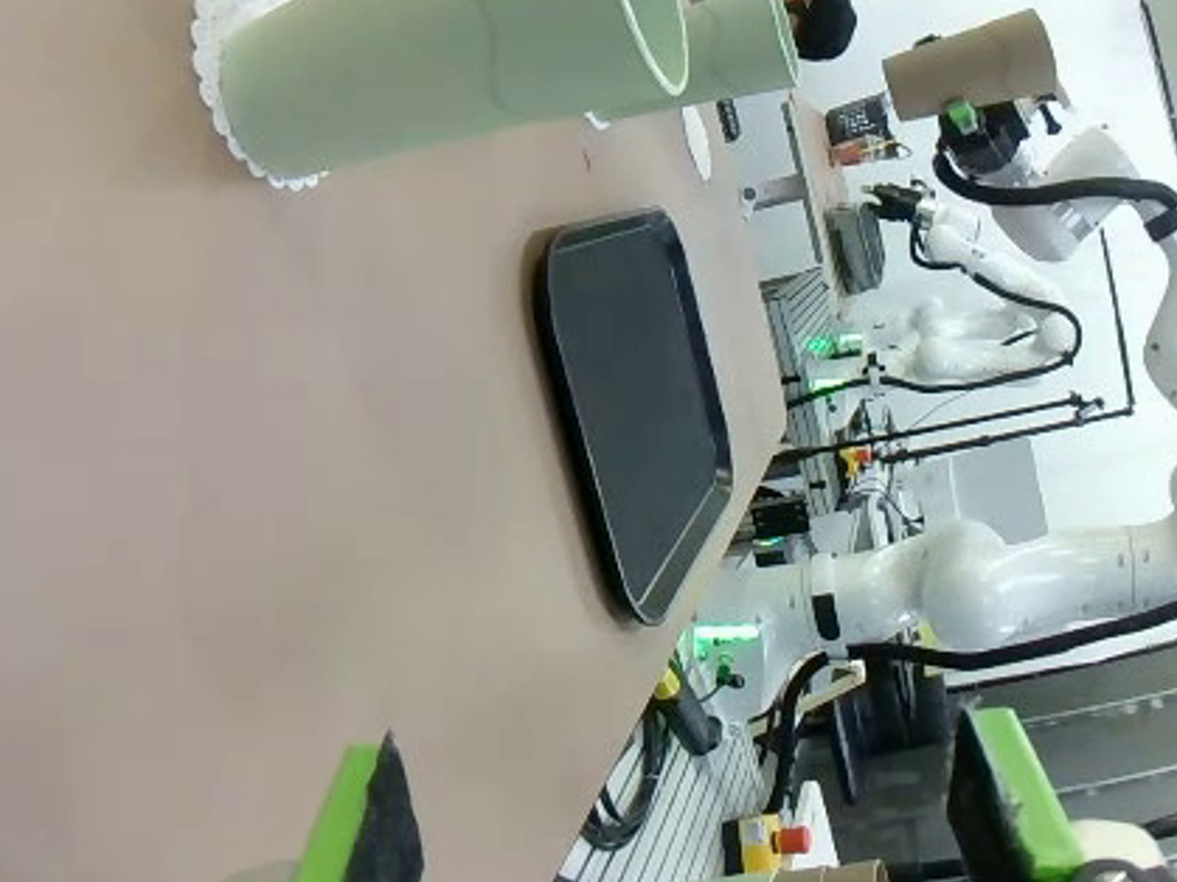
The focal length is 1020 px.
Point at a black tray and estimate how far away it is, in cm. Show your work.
Position in the image: (616, 310)
Endpoints: (595, 223), (681, 581)
Size in pixels = √((681 - 595)² + (581 - 223)²) = 368 px
Real size ≈ 27.6 cm
Distance = focal length · real size / size in pixels = 1020 · 27.6 / 368 = 76.5 cm
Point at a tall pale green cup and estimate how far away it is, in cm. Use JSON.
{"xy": [535, 12], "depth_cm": 28.8}
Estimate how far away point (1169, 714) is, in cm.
405.8
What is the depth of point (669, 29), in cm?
34.5
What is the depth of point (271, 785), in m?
0.292
